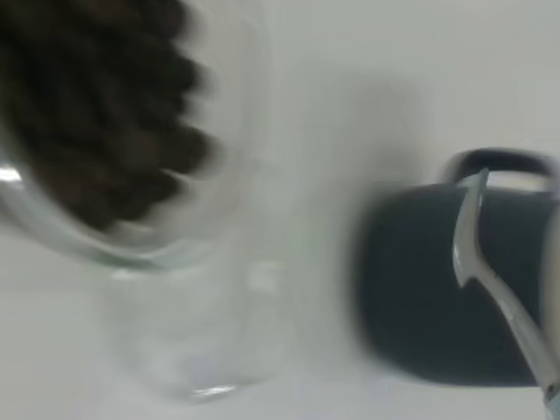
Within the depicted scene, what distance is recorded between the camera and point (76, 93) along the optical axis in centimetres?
16.9

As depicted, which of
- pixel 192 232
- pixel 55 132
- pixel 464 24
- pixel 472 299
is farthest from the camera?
pixel 464 24

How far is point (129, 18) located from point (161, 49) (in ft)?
0.033

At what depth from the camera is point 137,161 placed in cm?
18.4

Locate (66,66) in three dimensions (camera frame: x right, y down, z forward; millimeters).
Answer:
(-36, -24, 167)

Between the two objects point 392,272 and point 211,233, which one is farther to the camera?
point 392,272

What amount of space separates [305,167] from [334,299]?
6.2cm

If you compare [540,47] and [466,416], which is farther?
[540,47]

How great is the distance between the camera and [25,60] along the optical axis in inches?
6.27

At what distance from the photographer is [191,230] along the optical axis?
1.084 ft

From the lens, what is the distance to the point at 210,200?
0.341 meters

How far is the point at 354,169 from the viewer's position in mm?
441

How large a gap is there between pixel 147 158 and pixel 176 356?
0.496ft

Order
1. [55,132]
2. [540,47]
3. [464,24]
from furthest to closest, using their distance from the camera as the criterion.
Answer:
[540,47]
[464,24]
[55,132]

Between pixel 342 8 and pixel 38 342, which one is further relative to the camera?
pixel 342 8

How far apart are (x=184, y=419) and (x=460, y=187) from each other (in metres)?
0.177

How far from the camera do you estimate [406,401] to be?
0.492 m

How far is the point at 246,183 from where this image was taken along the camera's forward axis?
1.189ft

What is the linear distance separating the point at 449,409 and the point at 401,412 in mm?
67

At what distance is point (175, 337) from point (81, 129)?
0.163 meters

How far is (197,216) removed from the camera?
1.097ft

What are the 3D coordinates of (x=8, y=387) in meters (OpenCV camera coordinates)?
(-0.074, 0.048, 0.262)

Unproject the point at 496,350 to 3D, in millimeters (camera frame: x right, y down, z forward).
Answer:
(89, 58, 394)
